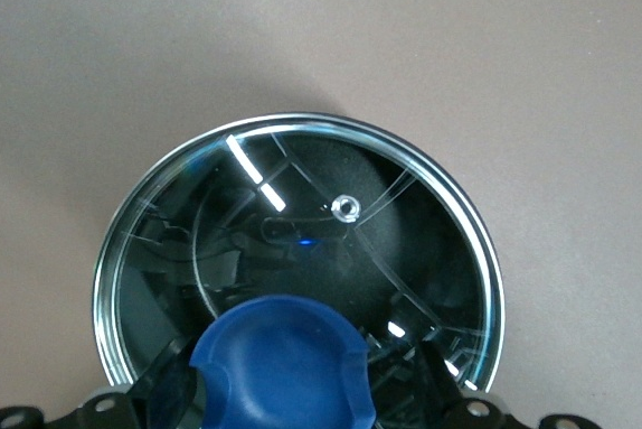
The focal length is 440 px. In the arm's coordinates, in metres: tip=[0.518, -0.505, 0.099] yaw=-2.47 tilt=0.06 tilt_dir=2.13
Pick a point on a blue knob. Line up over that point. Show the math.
Blue knob: pixel (285, 382)
Where the gripper would land: (305, 370)
Error right in the image ≈ -0.005 m
Error up in the image ≈ 0.008 m, ignoring height (the point only appears below the landing spot because of the viewpoint)
Image right, in the arm's axes = (cos(yaw), sin(yaw)) = (cos(-2.47), sin(-2.47)) = (-0.783, -0.622)
Image up, in the arm's axes = (-sin(yaw), cos(yaw)) = (0.622, -0.783)
Move = error right × image right + error up × image up = -0.005 × (-0.783, -0.622) + 0.008 × (0.622, -0.783) = (0.009, -0.003) m
Target = tip + move = (0.518, -0.505) + (0.009, -0.003) = (0.527, -0.508) m
Length of the move = √(0.009² + (-0.003)²) = 0.009 m
Lined up to begin with (within 0.02 m)? 0.009 < 0.02, so yes
